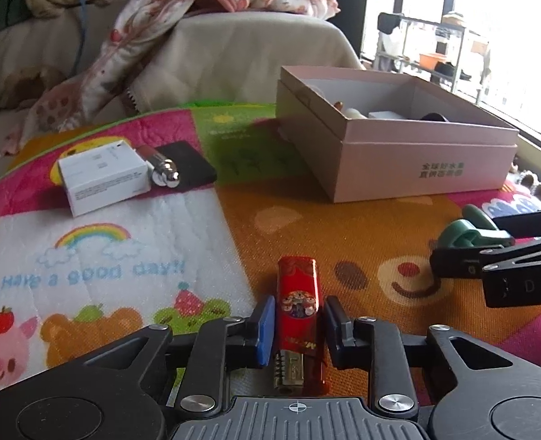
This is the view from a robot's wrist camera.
The distance from the camera to the silver tube located at (163,170) is 25.1 cm.
The z-distance from the camera to the black case located at (187,163) is 29.6 cm.
The straight-line distance between the surface at (361,387) and the silver tube located at (163,170) is 20.4 cm.
The open pink box located at (421,170) has a depth from the camera of 25.4 cm.
Measured from the camera, the white box located at (104,177) is 22.9 cm away.
Of the red lighter located at (298,310) and the surface at (77,204), the more remote from the camera is the surface at (77,204).
